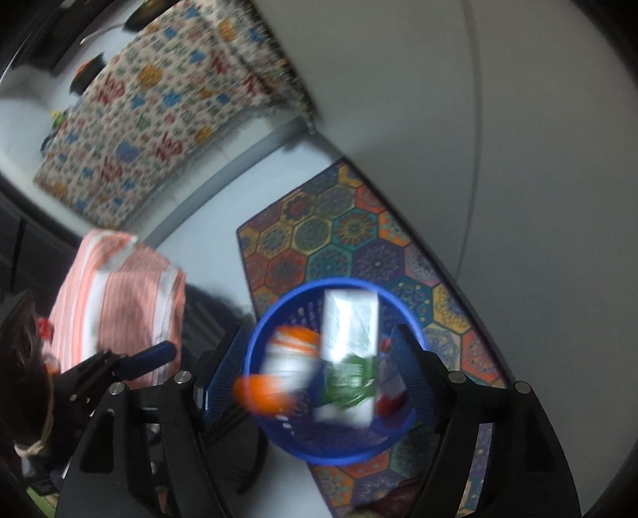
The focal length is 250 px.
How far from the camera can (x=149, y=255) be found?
1.345 feet

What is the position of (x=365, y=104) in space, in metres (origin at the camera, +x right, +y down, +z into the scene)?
(0.074, -0.240, 0.313)

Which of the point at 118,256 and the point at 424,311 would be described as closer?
the point at 118,256

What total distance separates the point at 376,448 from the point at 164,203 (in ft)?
3.818

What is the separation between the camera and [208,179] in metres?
0.974

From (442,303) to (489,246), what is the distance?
280 millimetres

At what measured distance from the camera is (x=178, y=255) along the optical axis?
0.988m

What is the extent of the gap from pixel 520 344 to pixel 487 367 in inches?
7.53

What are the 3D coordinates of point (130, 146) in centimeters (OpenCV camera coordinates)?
(-70.4, -44.3, 65.5)

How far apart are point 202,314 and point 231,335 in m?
0.460

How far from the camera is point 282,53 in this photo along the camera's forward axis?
0.430m

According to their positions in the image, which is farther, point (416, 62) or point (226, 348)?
point (416, 62)

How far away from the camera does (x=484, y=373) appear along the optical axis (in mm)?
379

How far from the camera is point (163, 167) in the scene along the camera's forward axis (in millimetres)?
798

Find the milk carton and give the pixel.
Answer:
(349, 351)

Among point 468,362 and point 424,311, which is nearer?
point 468,362

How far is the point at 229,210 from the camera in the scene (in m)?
0.953

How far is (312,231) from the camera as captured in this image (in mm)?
724
